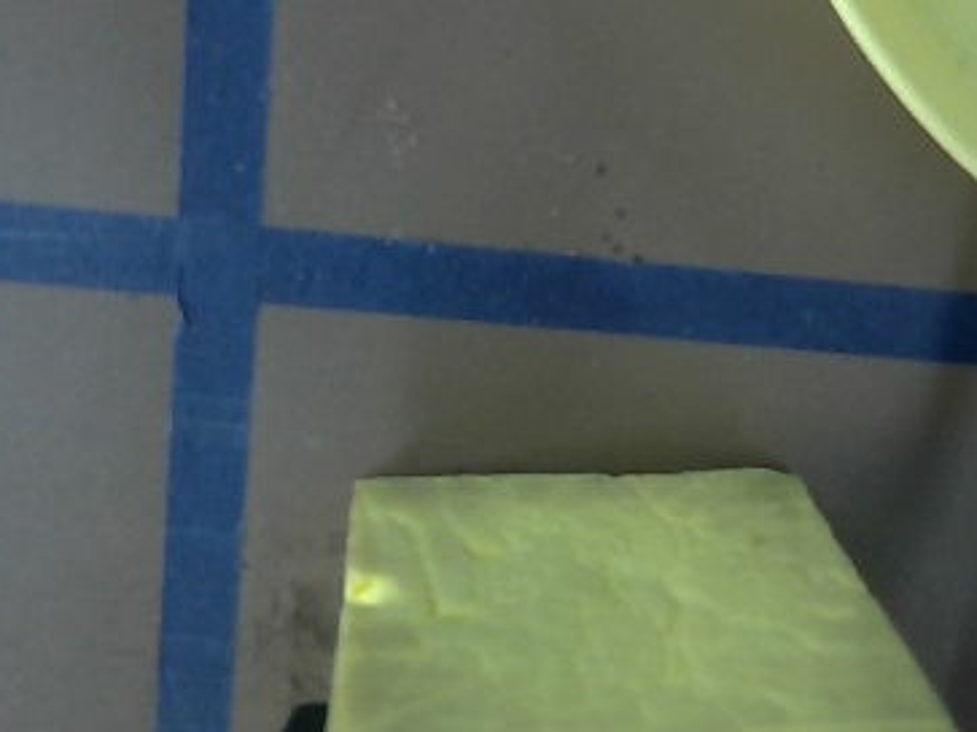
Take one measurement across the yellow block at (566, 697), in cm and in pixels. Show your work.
Real span ≈ 5.9 cm
Edge pixels: (332, 697), (935, 697)
Apparent span = 935 - 332 = 603 px
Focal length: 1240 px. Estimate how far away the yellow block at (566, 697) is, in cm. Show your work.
Distance = focal length · real span / apparent span = 1240 · 5.9 / 603 = 12.1 cm
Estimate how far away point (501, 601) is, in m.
0.137
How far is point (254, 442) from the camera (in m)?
0.163
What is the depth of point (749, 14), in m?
0.154
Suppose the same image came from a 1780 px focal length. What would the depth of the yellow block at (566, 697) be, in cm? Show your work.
Distance = focal length · real span / apparent span = 1780 · 5.9 / 603 = 17.4 cm
